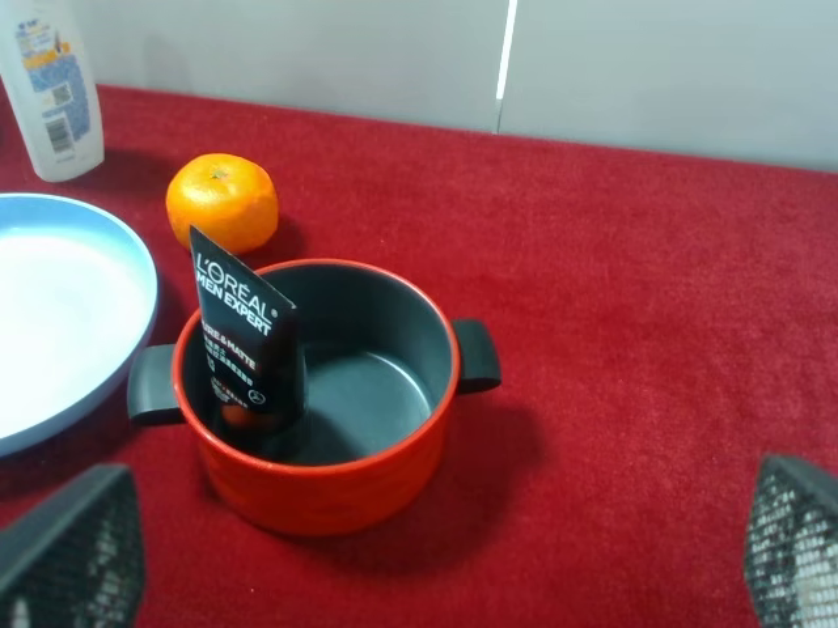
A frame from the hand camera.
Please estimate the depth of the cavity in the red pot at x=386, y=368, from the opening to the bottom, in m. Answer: roughly 0.067 m
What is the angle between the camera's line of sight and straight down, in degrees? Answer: roughly 44 degrees
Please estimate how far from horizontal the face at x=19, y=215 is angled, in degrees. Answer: roughly 62 degrees
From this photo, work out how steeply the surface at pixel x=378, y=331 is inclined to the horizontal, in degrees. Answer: roughly 87 degrees
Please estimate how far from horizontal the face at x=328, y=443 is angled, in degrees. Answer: roughly 2 degrees
